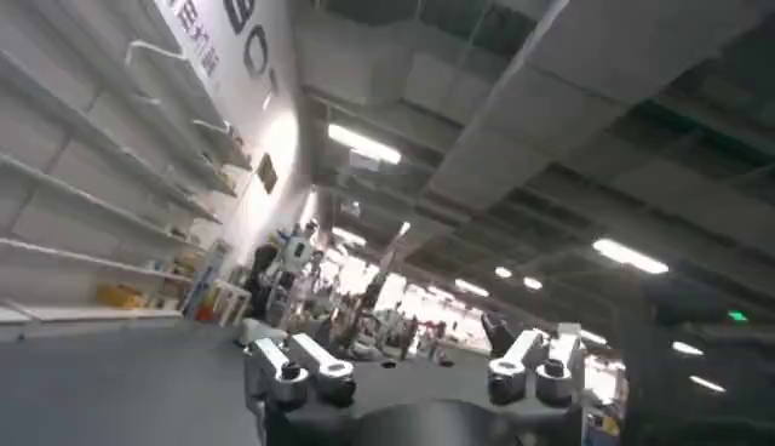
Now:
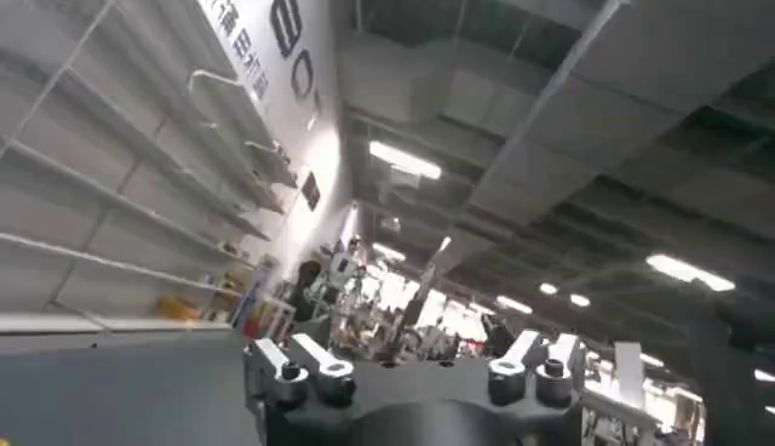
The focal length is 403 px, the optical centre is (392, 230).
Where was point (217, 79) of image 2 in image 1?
[159, 52]
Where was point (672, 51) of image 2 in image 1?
[619, 45]
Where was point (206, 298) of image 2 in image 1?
[153, 285]
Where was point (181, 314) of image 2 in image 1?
[124, 302]
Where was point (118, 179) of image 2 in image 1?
[45, 159]
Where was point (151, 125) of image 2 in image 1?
[83, 99]
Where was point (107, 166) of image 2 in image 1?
[31, 143]
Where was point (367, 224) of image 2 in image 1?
[326, 208]
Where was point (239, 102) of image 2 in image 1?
[184, 78]
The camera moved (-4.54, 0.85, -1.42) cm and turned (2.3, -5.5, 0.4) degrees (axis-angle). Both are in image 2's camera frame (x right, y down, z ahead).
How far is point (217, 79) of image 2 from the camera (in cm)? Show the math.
Same point in image 1: (159, 52)
Lens distortion: small
Corrected for the turn = (159, 52) rotated by (-2.3, 5.5, -0.4) degrees = (210, 80)
Disparity in x = 210 − 217 = -7 px, too small to triangulate
Estimated depth ≈ 266.9 cm
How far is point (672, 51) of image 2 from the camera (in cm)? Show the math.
Same point in image 1: (619, 45)
Lens distortion: small
Corrected for the turn = (619, 45) rotated by (-2.3, 5.5, -0.4) degrees = (667, 52)
Disparity in x = 667 − 672 = -5 px, too small to triangulate
Estimated depth ≈ 261.5 cm
